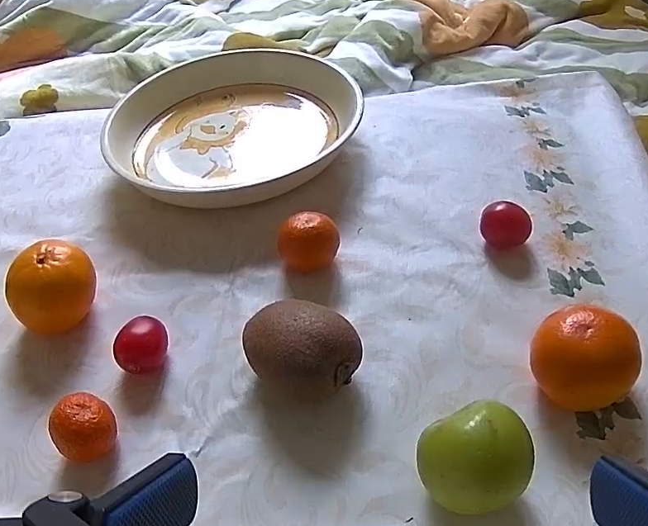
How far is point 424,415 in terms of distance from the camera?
297 mm

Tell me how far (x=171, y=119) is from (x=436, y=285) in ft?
0.873

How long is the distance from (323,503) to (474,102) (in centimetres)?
36.5

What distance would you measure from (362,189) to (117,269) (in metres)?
0.171

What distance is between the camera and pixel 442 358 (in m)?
0.320

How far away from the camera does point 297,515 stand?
26.4 cm

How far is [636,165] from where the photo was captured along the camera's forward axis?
1.357 feet

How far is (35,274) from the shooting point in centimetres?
32.2

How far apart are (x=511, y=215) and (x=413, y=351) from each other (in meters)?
0.107

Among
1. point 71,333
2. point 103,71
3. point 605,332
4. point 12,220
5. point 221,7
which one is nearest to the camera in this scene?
point 605,332

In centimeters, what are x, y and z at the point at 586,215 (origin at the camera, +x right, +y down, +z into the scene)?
(17.7, -3.5, 39.3)

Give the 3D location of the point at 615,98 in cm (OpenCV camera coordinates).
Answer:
(24.5, -14.6, 47.4)

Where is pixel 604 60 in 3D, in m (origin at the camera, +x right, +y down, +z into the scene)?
(0.439, -0.334, 0.880)

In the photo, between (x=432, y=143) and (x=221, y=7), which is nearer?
(x=432, y=143)

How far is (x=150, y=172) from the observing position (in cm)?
43.8

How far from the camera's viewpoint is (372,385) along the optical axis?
312 millimetres

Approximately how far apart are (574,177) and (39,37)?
0.927 m

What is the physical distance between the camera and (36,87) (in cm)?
85.5

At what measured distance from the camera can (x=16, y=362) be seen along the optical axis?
1.095 ft

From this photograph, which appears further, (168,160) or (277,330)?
(168,160)

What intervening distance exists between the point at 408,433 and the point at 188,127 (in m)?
0.304

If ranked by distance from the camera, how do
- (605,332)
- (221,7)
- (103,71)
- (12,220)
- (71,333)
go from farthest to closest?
(221,7), (103,71), (12,220), (71,333), (605,332)

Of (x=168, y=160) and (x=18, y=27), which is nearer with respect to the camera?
(x=168, y=160)
